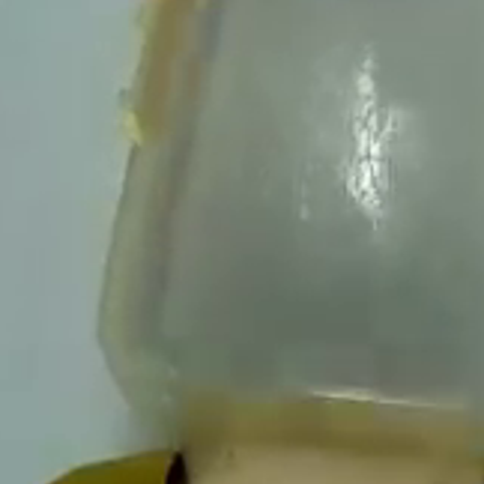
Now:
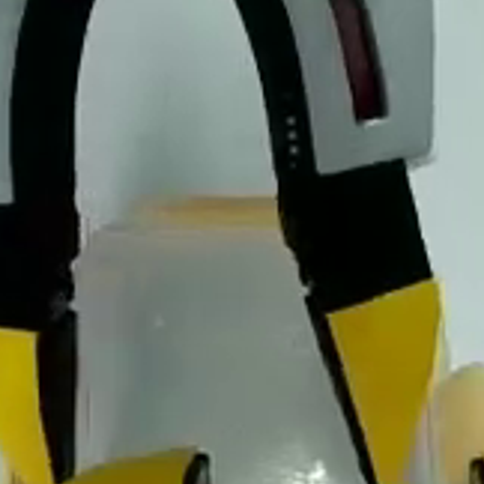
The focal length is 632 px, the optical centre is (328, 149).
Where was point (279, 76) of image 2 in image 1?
moved
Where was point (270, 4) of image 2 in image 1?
moved
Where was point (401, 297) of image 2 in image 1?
moved
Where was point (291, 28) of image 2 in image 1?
moved
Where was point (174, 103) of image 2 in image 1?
[37, 210]
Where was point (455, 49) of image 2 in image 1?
out of view
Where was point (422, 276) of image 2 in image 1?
moved
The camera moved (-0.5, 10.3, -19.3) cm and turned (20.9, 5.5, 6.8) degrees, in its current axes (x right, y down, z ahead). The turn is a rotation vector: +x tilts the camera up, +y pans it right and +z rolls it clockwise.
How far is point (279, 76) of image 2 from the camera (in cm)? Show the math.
In image 1: it moved, so can't triangulate
Depth by eye ≈ 11.2 cm
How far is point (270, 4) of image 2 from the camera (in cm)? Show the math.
In image 1: it moved, so can't triangulate
Depth by eye ≈ 10.9 cm
